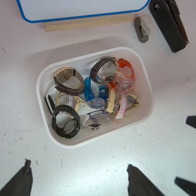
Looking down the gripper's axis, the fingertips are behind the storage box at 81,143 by 5 inches.
